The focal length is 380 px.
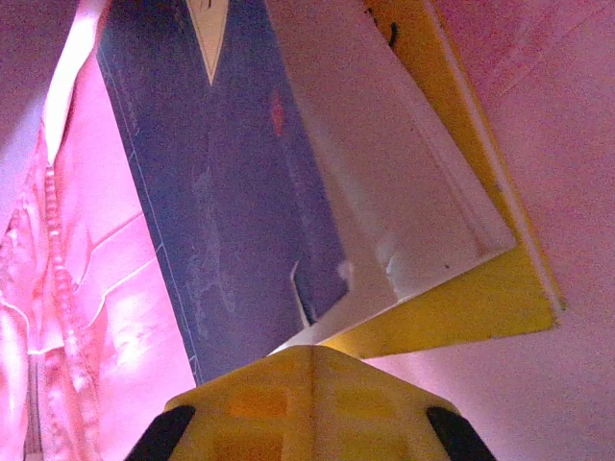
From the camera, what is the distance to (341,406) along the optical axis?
72 mm

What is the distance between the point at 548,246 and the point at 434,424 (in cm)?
6.6

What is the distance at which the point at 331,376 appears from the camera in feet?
0.248

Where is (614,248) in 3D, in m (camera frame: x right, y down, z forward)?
(0.077, 0.005, 0.092)

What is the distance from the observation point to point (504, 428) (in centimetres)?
10.9

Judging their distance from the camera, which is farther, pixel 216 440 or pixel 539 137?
pixel 539 137

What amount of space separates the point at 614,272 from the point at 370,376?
69 millimetres

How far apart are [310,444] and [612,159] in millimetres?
96

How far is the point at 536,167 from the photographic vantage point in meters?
0.100

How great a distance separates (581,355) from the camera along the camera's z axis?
9.7cm

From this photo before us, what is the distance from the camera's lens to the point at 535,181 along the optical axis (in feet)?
0.330

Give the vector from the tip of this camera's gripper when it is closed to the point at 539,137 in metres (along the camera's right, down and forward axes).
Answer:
(0.061, -0.058, 0.006)

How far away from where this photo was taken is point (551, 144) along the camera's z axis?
9.8 centimetres

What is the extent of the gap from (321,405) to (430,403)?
19 mm

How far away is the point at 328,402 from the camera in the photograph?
2.61 inches

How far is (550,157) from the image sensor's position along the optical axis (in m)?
0.098

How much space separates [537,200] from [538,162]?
1.0cm

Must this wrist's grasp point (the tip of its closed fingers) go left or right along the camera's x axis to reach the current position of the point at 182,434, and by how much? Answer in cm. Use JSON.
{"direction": "left", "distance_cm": 2.0}

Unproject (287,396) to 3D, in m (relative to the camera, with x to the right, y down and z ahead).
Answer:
(-0.003, 0.031, 0.069)

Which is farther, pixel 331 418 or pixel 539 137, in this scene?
pixel 539 137

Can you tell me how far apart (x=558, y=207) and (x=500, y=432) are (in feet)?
0.220

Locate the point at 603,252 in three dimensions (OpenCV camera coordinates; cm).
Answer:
(7.5, 0.6, 9.3)

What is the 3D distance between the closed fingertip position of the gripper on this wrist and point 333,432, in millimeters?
36
